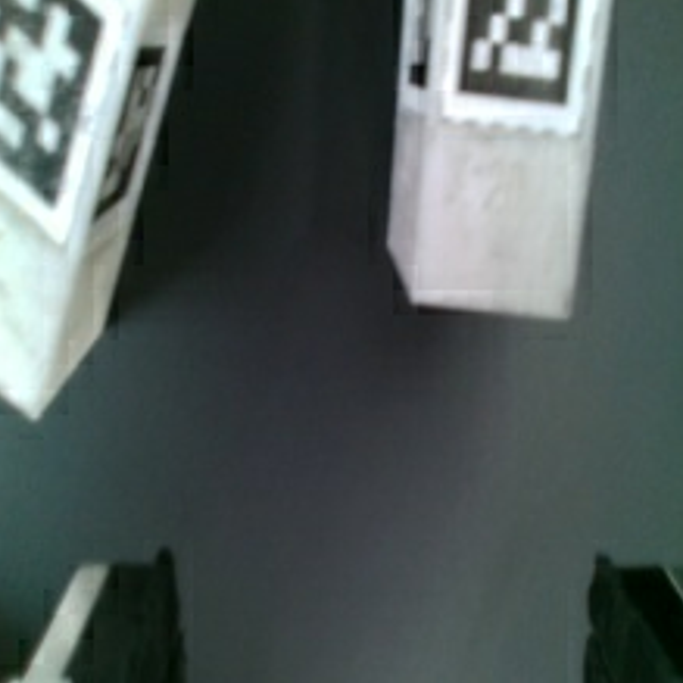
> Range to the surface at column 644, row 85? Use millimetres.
Around 117 mm.
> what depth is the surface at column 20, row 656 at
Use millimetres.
Roughly 131 mm.
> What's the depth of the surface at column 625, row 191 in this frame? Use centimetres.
I'd say 12.1 cm.
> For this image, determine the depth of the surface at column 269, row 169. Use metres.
That's 0.114 m.
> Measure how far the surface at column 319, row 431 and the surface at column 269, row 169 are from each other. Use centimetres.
Roughly 3.9 cm in a straight line.
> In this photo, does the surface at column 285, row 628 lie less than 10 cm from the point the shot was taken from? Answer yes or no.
no
